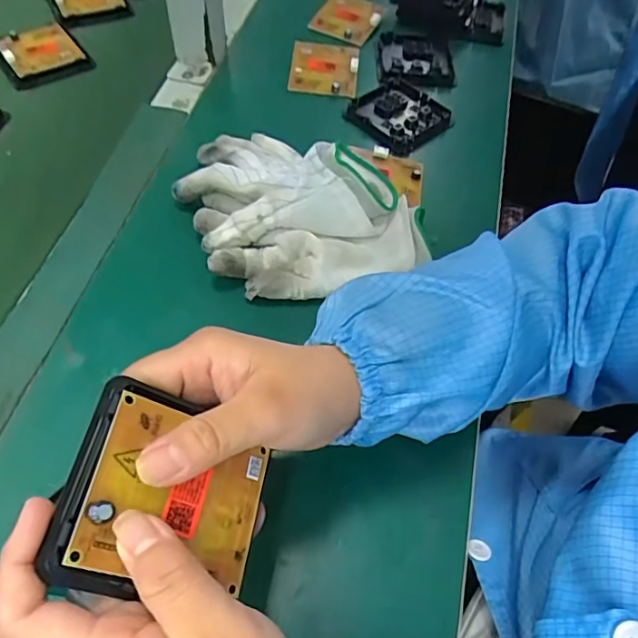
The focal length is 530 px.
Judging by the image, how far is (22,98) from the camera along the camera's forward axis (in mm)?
542

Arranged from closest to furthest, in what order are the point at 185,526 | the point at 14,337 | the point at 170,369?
the point at 185,526 < the point at 170,369 < the point at 14,337

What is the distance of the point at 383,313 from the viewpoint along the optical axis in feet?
0.937

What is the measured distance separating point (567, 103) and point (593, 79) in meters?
0.057

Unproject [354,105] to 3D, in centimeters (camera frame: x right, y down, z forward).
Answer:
(3.5, -20.5, 54.8)

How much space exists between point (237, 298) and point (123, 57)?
344 mm

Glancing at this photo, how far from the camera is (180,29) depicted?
0.564 meters

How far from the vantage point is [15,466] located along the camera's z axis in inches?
12.52

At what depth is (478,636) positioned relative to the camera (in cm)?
37.1

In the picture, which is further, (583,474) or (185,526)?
(583,474)

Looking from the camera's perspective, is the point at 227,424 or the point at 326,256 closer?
the point at 227,424

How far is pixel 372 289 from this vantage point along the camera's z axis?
30.2cm

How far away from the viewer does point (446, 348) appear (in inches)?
11.19

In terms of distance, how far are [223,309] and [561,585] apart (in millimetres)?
282

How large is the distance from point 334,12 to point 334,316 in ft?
1.650

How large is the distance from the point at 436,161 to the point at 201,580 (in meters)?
0.440

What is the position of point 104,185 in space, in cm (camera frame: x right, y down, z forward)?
(-18.1, -11.0, 46.7)

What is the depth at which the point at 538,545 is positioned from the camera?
0.366 meters

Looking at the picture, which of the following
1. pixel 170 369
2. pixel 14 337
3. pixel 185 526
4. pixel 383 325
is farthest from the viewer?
pixel 14 337

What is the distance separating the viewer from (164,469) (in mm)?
198

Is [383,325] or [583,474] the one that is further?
[583,474]

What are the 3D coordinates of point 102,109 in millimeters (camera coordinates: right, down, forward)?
(-206, -195, 533)

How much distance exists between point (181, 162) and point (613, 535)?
41.9 cm
